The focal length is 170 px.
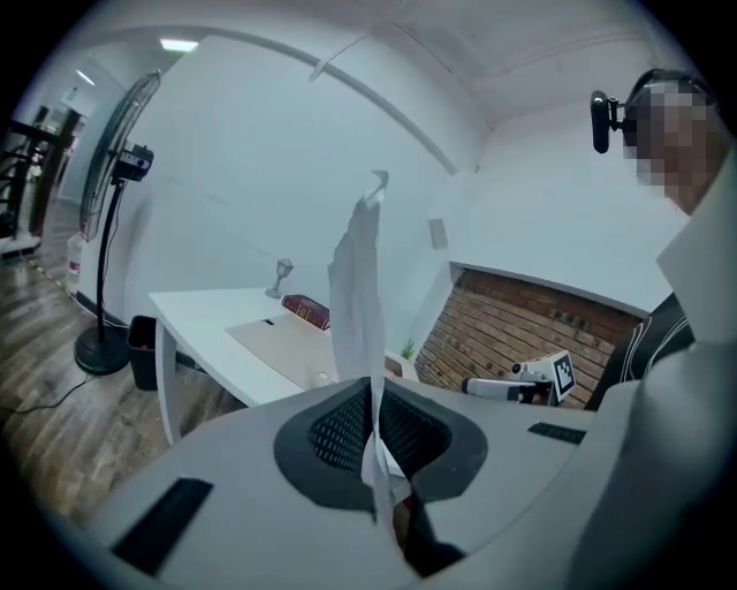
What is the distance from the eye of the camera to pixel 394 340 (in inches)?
50.35

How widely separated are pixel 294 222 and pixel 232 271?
1.374 feet

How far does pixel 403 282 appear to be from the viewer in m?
1.212

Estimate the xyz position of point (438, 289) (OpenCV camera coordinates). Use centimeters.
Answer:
(49.0, -2.4, 119.3)

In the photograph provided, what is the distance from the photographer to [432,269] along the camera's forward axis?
1.198 meters

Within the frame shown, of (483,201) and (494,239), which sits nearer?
(494,239)

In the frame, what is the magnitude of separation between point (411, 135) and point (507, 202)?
0.795 m

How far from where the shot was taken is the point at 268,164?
27.72 inches

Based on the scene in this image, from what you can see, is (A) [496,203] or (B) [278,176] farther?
(A) [496,203]

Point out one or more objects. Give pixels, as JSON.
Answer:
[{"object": "paper", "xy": [359, 301]}]

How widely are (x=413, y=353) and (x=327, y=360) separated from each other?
929 millimetres

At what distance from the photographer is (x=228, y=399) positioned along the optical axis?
774mm

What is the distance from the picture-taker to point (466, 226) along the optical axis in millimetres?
1139

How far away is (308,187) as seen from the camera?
819mm

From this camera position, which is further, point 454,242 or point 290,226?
point 454,242

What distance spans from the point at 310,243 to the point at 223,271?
0.490 metres

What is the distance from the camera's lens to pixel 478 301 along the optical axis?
3.346ft

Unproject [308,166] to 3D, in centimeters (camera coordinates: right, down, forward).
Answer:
(-33.0, -68.1, 78.6)
